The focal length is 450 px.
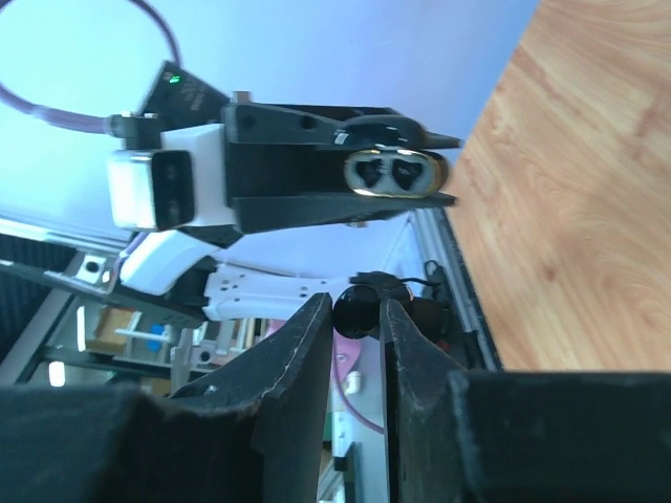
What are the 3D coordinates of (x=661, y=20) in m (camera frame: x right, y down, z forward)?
(0.297, -0.212, 0.383)

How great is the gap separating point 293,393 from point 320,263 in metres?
0.900

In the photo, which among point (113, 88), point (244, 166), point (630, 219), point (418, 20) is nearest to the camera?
point (244, 166)

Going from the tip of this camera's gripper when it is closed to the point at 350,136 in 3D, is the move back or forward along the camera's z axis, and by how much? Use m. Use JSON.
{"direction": "forward", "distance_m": 0.075}

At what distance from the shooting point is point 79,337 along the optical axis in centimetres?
408.7

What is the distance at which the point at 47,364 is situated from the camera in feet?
13.108

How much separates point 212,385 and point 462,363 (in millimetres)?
552

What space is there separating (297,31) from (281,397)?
72.0cm

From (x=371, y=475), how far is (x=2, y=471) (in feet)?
2.824

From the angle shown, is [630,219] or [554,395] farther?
[630,219]

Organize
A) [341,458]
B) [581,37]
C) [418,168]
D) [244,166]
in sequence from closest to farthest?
1. [418,168]
2. [244,166]
3. [581,37]
4. [341,458]

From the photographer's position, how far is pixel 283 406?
69 millimetres

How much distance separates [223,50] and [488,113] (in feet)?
1.384

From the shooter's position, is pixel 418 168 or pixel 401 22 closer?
pixel 418 168

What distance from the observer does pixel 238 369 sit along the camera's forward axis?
0.085 meters

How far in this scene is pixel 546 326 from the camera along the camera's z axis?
442mm

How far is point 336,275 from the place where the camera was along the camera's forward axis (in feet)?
3.275

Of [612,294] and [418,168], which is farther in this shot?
[612,294]

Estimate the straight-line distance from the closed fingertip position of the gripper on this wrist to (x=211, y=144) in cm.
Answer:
16.1

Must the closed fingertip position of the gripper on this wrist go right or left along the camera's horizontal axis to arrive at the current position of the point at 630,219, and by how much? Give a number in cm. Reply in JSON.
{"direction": "right", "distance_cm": 25.0}

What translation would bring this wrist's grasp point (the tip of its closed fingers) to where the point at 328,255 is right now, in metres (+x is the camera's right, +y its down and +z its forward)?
(-0.020, -0.009, 0.817)

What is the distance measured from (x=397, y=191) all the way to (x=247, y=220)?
0.287 ft

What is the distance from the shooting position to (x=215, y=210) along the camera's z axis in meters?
0.274

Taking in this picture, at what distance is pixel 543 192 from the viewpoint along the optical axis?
19.58 inches

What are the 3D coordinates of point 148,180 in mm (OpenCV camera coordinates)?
(-92, -35, 230)

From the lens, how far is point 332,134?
0.244 m

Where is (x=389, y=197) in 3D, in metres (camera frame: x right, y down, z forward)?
(0.029, -0.029, 0.238)
